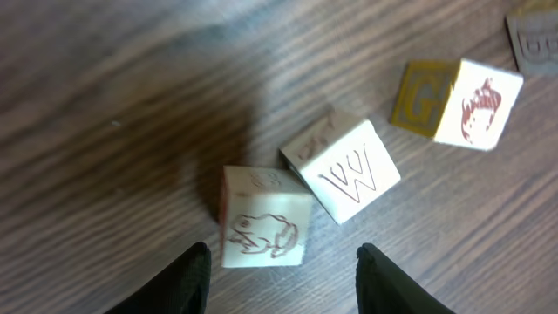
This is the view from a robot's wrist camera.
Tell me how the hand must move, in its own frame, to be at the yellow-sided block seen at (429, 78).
Right: 6.0 cm / up: 5.1 cm / forward: 4.3 cm
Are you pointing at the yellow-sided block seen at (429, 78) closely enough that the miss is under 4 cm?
No
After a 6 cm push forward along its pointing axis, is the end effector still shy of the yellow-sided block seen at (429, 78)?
No
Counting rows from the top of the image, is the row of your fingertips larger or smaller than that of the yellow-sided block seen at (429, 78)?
Larger
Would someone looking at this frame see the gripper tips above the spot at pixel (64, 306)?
Yes
